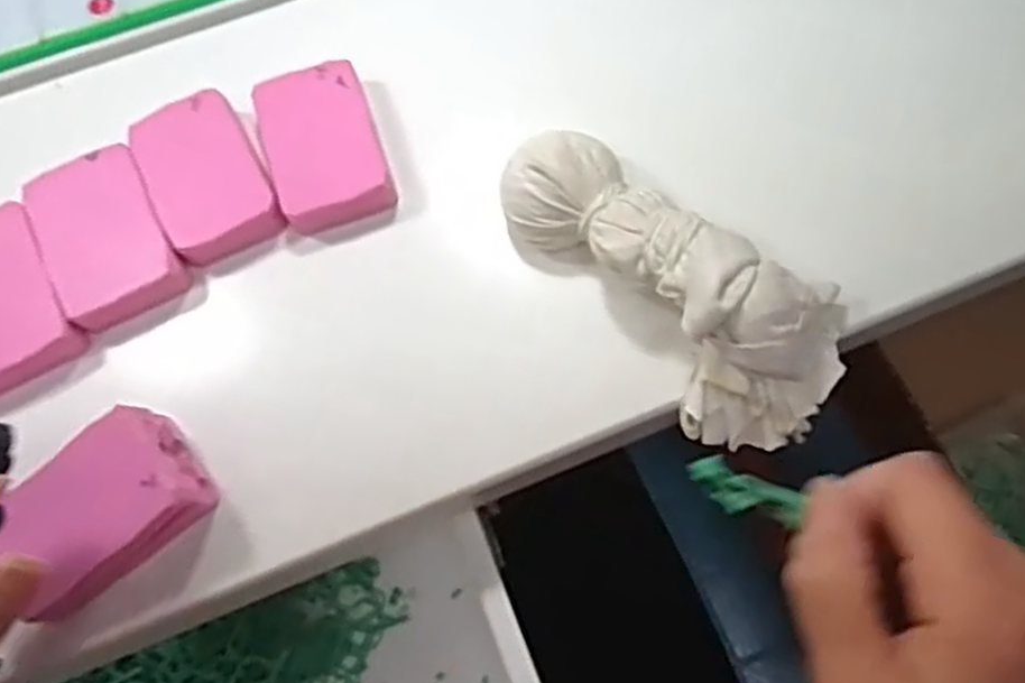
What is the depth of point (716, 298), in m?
0.313
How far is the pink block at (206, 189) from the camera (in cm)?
37.0
